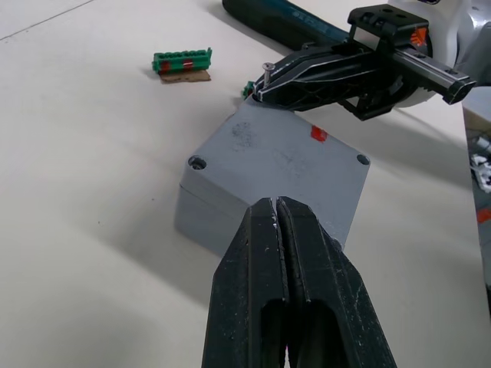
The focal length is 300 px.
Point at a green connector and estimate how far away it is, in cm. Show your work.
Pixel: (166, 63)
Opposite edges: (152, 64), (210, 58)
Size in the image = sqrt((210 - 152)**2 + (64 - 58)**2) = 58 px
Actual size ~ 4.7 cm
Distance = focal length * actual size / size in the image = 300 * 4.7 / 58 = 24.3 cm
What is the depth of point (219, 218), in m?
0.138
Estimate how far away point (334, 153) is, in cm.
15.6
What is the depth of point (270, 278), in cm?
6.0
